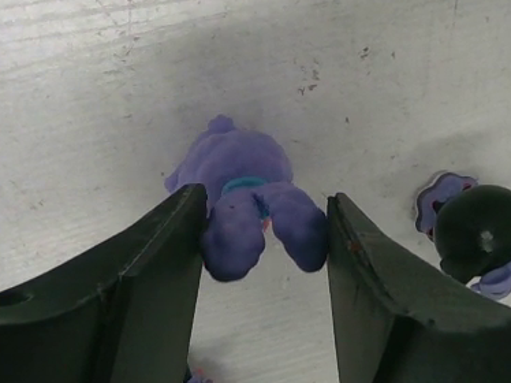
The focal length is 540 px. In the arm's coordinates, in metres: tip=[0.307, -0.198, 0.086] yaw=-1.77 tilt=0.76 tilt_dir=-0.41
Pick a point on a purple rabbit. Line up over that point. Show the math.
Purple rabbit: at (241, 167)
Where the gripper would land: (264, 202)
Error right in the picture ≈ -0.004 m
Error up in the picture ≈ 0.004 m
Picture right, in the arm's axes = (cos(yaw), sin(yaw)) = (cos(-1.77), sin(-1.77)) = (-0.198, -0.980)
Picture up, in the arm's axes = (-sin(yaw), cos(yaw)) = (0.980, -0.198)
Move = error right × picture right + error up × picture up = -0.004 × (-0.198, -0.980) + 0.004 × (0.980, -0.198) = (0.005, 0.003) m
Target = tip + move = (0.307, -0.198) + (0.005, 0.003) = (0.312, -0.195) m
Length of the move = √(0.005² + 0.003²) = 0.006 m
Lined up before the move (within 0.02 m)? 0.006 < 0.02, so yes
